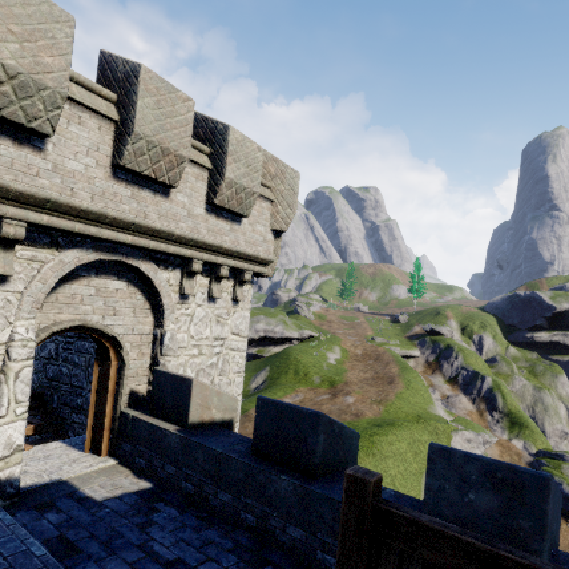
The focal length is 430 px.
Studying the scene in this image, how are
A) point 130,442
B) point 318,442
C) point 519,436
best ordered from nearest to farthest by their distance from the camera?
point 318,442, point 130,442, point 519,436

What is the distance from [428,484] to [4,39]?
7.86 meters

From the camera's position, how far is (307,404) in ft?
133

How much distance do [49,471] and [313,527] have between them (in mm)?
5415

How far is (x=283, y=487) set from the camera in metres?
6.15

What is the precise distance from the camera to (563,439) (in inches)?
1953

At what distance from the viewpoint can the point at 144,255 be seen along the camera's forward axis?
918 cm

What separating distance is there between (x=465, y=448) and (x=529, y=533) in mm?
33217

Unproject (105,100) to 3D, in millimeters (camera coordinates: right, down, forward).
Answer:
(-3125, -3237, 7890)

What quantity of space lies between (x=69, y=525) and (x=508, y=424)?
46143 millimetres

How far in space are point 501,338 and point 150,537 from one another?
228 ft

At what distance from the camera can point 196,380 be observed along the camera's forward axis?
8.22 metres

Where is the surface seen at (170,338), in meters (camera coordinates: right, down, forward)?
(-2.53, 1.23, 9.78)

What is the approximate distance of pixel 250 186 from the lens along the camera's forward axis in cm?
1064

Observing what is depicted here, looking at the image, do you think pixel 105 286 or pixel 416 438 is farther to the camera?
pixel 416 438

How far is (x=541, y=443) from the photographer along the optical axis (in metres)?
39.9

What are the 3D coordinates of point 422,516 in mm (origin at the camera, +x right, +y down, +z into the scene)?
(639, 1075, 1890)

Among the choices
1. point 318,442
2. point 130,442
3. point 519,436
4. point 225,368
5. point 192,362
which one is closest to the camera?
point 318,442

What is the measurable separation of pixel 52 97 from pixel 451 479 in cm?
752

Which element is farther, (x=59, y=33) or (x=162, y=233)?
(x=162, y=233)

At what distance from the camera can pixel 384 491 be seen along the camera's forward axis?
593 centimetres

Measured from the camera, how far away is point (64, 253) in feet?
25.4

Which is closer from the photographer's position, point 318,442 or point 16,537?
point 16,537
